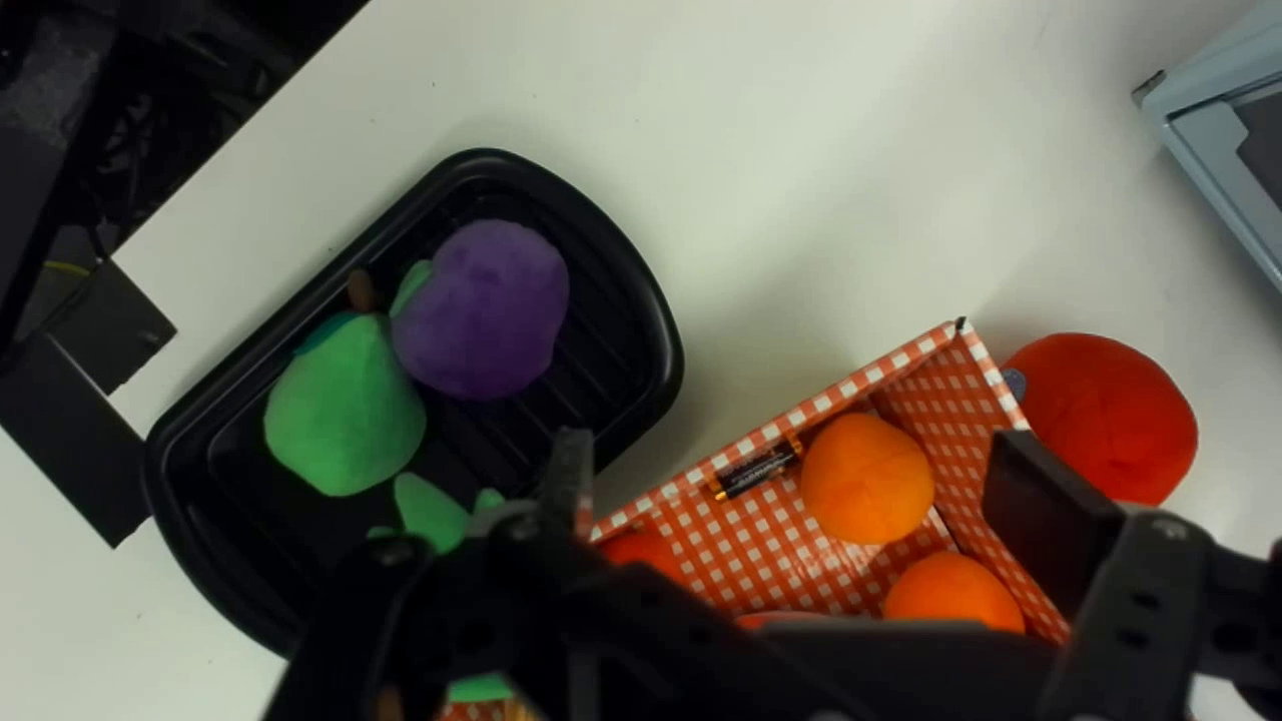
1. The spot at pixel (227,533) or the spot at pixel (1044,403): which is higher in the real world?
The spot at pixel (1044,403)
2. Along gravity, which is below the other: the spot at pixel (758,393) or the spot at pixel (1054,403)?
The spot at pixel (758,393)
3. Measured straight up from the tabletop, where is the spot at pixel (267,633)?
Roughly 1.2 inches
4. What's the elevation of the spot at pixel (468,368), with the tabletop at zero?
Roughly 2.4 inches
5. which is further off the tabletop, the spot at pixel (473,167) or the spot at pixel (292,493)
The spot at pixel (473,167)
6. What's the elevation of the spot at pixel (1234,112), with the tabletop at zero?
Roughly 2.6 inches
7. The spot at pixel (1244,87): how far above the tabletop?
Roughly 3.0 inches
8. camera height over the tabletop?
Roughly 14.2 inches
